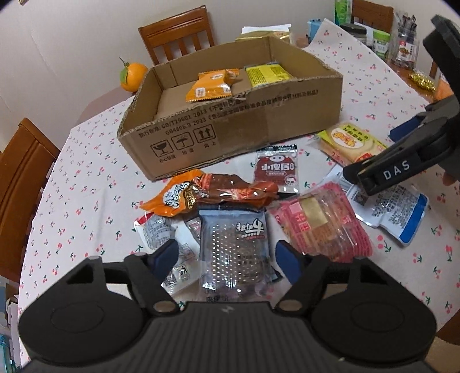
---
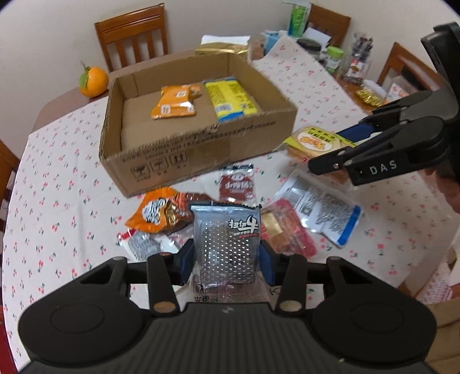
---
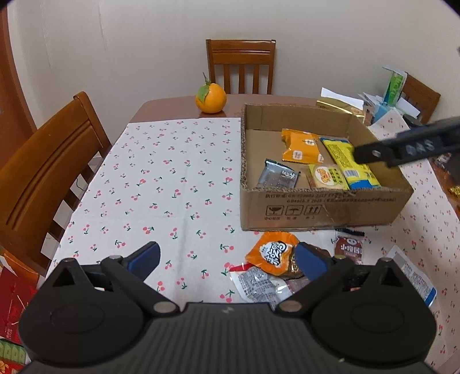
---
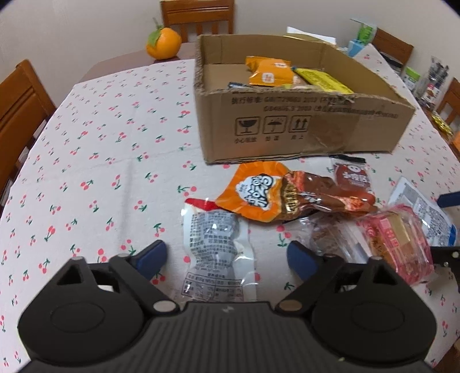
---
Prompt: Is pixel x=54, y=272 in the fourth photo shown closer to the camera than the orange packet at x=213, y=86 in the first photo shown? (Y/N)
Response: Y

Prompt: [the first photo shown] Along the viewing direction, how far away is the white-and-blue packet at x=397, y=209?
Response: 15.6 cm

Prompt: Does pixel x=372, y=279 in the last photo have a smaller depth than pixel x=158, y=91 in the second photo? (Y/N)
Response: Y

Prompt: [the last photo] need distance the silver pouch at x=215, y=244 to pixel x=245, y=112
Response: 10.2 cm

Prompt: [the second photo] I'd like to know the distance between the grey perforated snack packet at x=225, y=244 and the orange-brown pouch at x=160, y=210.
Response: 12.5 cm

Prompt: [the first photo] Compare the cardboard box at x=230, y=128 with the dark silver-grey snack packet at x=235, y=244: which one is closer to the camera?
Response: the dark silver-grey snack packet

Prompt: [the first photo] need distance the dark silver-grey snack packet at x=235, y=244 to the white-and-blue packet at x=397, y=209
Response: 15.7 cm

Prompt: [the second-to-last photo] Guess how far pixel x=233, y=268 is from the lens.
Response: 23.6 cm

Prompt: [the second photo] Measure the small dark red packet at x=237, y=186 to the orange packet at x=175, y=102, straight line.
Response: 17.3 cm

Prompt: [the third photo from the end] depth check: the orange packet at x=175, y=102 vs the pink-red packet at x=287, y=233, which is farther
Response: the orange packet

